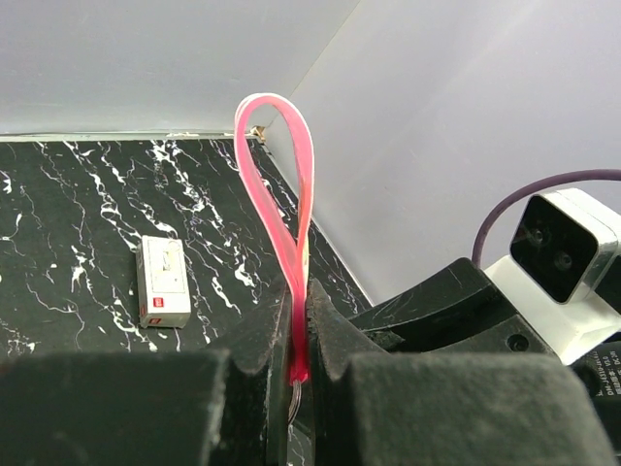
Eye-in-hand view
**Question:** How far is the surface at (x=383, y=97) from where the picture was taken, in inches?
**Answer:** ~27.6 inches

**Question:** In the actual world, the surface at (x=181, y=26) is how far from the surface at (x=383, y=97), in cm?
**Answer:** ~36.2 centimeters

